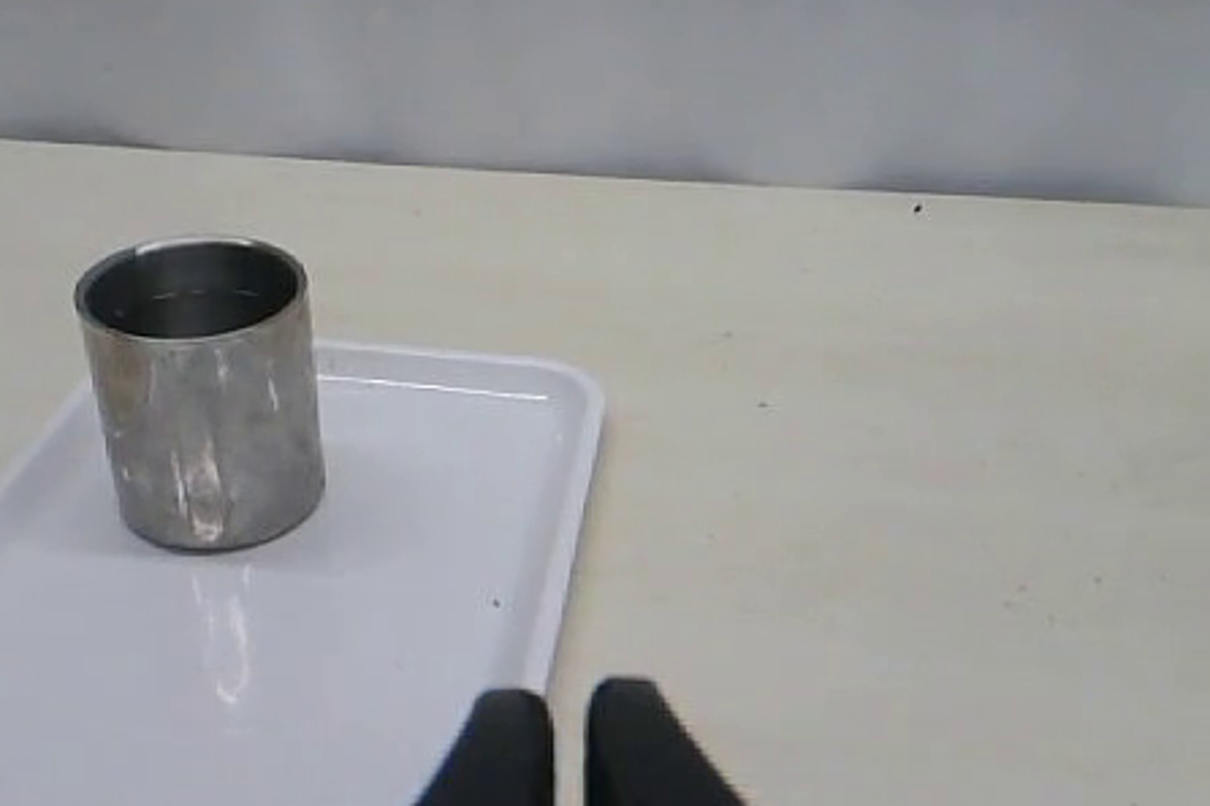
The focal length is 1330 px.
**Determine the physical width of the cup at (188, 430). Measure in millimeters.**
About 67 millimeters across.

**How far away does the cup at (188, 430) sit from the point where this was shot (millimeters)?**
I'd estimate 407 millimeters.

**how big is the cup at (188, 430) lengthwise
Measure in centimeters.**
I'd put the cup at (188, 430) at 10.5 centimeters.

